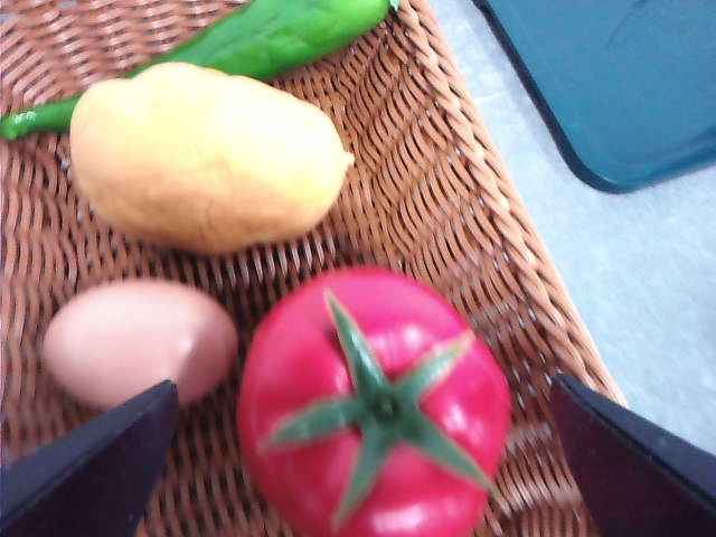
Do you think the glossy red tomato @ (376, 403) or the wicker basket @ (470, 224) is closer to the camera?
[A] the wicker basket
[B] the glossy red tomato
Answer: B
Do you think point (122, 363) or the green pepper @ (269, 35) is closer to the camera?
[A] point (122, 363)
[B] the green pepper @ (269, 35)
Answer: A
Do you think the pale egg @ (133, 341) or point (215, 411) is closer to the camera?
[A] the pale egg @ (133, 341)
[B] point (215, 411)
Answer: A
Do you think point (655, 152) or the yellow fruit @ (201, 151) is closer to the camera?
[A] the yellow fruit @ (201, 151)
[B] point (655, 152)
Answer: A
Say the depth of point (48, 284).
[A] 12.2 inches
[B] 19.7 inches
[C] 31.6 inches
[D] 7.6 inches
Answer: D
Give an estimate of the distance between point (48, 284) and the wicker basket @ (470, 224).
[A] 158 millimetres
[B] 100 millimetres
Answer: A
